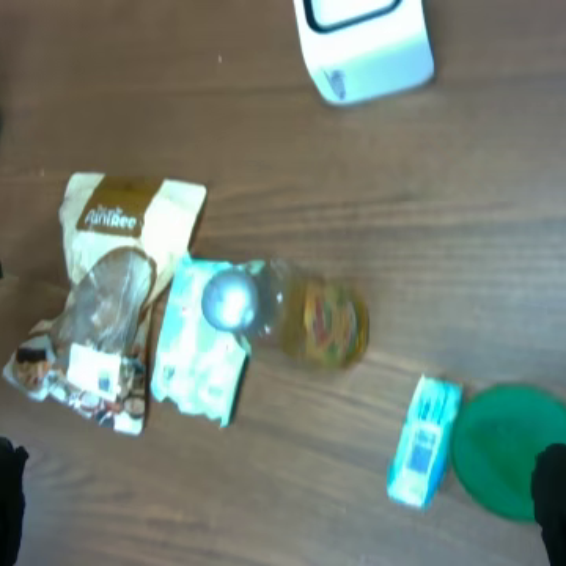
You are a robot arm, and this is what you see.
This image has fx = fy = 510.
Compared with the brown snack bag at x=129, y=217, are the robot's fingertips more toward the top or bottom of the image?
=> bottom
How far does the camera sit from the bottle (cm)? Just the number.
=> 27.0
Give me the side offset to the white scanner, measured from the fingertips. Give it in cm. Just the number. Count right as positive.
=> 4.8
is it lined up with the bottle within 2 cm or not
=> nope
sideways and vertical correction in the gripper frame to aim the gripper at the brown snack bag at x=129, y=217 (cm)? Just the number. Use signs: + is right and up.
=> (-14.6, -6.6)
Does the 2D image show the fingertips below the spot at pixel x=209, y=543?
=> nope
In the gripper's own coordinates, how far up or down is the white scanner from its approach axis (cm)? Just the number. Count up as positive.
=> 7.9
